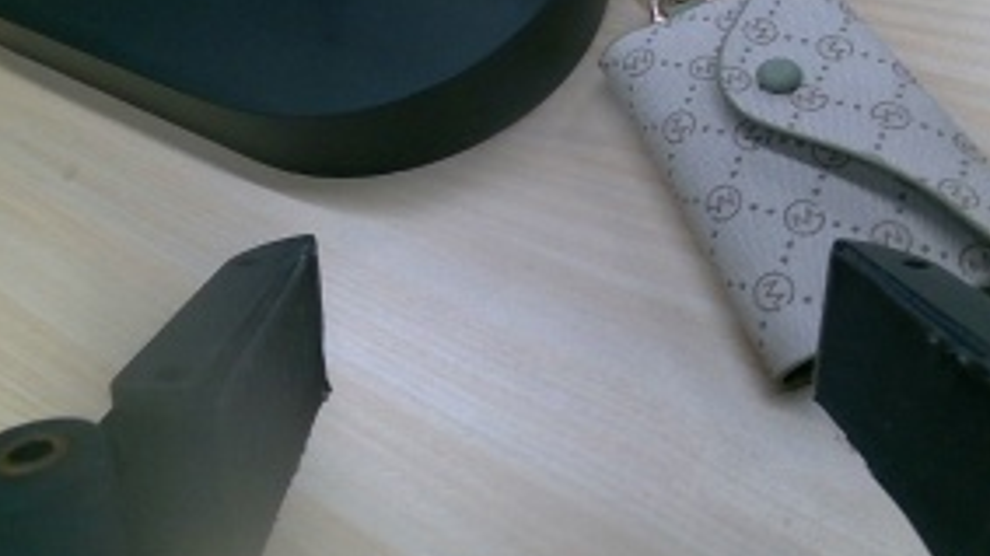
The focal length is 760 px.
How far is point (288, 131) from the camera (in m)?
0.21
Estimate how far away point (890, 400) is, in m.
0.08
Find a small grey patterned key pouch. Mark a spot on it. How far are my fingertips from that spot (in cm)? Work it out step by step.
Where the fingertips would meet: pixel (562, 281), depth ~ 11.2 cm
Small grey patterned key pouch: pixel (809, 152), depth ~ 17.4 cm
Forward = object depth - fingertip depth = 17.4 - 11.2 = 6.2 cm
Right of the fingertips ~ 6.2 cm
Down from the fingertips ~ -2.6 cm
Total distance = sqrt(forward**2 + right**2 + down**2) = sqrt(6.2**2 + 6.2**2 + (-2.6)**2) = 9.1 cm
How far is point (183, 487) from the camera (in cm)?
6.8
